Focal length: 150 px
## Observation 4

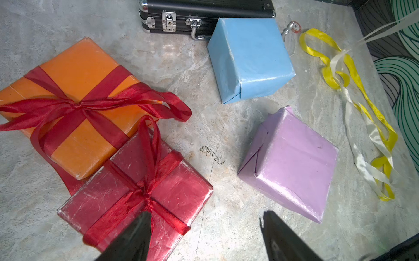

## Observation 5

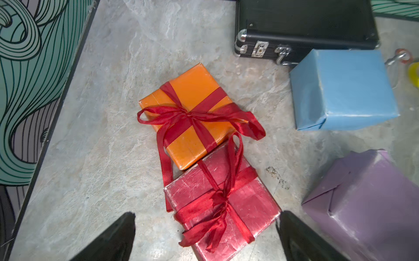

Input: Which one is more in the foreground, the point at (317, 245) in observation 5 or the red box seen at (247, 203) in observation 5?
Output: point at (317, 245) in observation 5
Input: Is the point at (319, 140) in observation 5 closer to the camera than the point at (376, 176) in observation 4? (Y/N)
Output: Y
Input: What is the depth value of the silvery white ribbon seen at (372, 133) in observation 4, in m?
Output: 0.427
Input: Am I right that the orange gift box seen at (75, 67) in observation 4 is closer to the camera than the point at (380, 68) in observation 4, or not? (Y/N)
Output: Y
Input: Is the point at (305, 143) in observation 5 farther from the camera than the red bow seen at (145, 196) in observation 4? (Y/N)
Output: Y
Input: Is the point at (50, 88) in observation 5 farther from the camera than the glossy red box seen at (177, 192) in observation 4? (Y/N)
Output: Y
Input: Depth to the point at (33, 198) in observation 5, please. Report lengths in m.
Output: 0.290
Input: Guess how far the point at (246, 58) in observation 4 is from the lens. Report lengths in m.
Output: 0.267
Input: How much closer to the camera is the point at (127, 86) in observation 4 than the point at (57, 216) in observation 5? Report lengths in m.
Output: 0.079
